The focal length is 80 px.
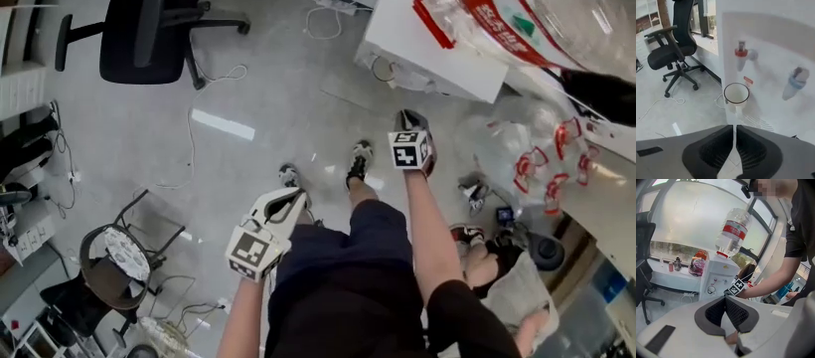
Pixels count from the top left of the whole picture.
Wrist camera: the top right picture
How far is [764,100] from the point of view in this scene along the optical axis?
0.683 ft

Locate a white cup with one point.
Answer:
(736, 93)

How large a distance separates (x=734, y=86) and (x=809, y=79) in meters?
0.19

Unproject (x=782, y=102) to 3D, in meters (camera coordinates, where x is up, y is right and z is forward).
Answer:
(-0.033, 0.130, 0.157)

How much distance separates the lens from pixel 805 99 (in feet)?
0.34

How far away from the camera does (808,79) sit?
0.275 feet

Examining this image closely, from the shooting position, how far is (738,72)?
23.0cm

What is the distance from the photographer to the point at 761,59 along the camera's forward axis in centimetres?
14.6

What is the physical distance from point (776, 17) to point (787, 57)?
6.3 cm

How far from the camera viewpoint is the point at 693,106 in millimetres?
855

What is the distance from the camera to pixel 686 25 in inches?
25.24

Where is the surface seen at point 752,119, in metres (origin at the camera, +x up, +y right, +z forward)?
(-0.113, 0.097, 0.281)

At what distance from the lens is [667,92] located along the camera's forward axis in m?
0.92

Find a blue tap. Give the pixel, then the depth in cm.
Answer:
[796,80], 9.3 cm

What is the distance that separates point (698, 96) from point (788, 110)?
90.5 centimetres

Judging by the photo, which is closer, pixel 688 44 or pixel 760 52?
pixel 760 52

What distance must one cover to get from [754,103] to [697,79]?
39.40 inches

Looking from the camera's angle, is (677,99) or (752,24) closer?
(752,24)

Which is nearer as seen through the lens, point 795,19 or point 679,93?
point 795,19

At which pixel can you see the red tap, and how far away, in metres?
[740, 54], 0.130 metres
